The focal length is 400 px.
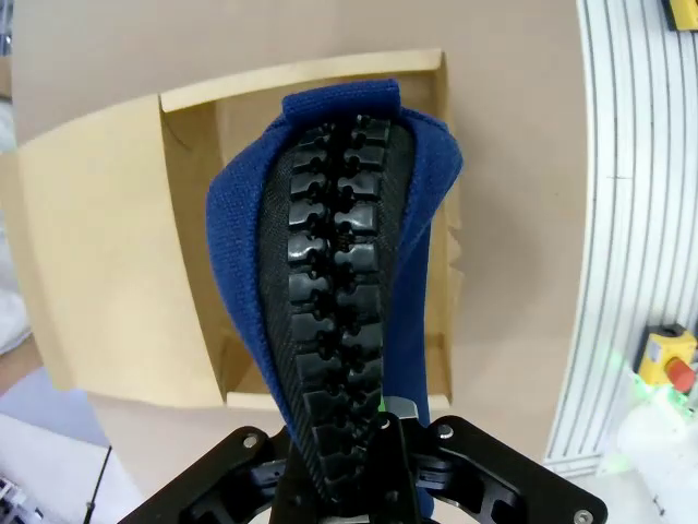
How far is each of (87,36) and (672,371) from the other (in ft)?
2.64

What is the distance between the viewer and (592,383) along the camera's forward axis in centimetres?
49.9

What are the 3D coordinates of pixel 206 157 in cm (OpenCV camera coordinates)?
(-11.3, -8.7, 29.0)

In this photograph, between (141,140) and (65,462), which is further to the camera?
(65,462)

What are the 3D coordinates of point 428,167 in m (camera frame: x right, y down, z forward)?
(0.017, -0.022, 0.084)

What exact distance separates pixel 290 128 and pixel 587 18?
1.515 ft

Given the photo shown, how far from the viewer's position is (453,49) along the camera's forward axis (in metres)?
0.27

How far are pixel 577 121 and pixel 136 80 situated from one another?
384 millimetres

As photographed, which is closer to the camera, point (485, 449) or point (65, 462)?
point (485, 449)

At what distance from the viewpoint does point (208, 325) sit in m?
0.28

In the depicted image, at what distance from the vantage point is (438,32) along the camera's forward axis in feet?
0.86

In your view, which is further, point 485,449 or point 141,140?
point 141,140

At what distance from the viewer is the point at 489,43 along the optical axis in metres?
0.26

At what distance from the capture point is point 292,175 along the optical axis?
77mm

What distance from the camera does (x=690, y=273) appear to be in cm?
42.3

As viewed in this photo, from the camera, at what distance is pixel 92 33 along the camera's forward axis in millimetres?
279

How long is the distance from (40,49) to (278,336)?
462mm

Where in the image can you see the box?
(110, 274)
